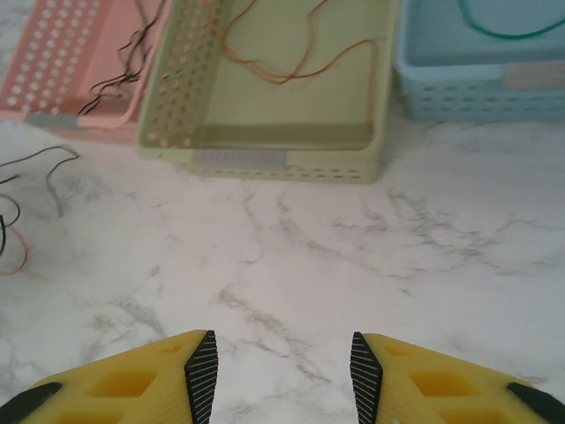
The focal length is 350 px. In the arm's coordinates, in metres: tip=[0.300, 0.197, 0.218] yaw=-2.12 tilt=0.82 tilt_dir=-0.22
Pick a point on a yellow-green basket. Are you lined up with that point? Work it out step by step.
Yellow-green basket: at (266, 161)
Spot straight below the gripper: (369, 333)
Offset right in the image ~ -0.056 m
Offset up in the image ~ 0.120 m
Image right, in the arm's axes = (cos(yaw), sin(yaw)) = (cos(-2.12), sin(-2.12)) = (-0.522, -0.853)
Image up, in the arm's axes = (-sin(yaw), cos(yaw)) = (0.853, -0.522)
Move = offset right * image right + offset up * image up = -0.056 * (-0.522, -0.853) + 0.120 * (0.853, -0.522) = (0.132, -0.015) m
New position = tip + move = (0.300, 0.197) + (0.132, -0.015) = (0.432, 0.182) m
Distance to move = sqrt(0.132**2 + (-0.015)**2) = 0.133 m
Lined up (within 0.02 m)? 0.133 >= 0.02, so no
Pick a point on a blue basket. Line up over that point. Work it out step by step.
Blue basket: at (478, 92)
Spot straight below the gripper: (369, 333)
Offset right in the image ~ 0.093 m
Offset up in the image ~ 0.162 m
Image right, in the arm's axes = (cos(yaw), sin(yaw)) = (cos(-2.12), sin(-2.12)) = (-0.522, -0.853)
Image up, in the arm's axes = (-sin(yaw), cos(yaw)) = (0.853, -0.522)
Move = offset right * image right + offset up * image up = 0.093 * (-0.522, -0.853) + 0.162 * (0.853, -0.522) = (0.090, -0.164) m
New position = tip + move = (0.300, 0.197) + (0.090, -0.164) = (0.390, 0.033) m
Distance to move = sqrt(0.090**2 + (-0.164)**2) = 0.187 m
Lined up already (within 0.02 m)? 0.187 >= 0.02, so no
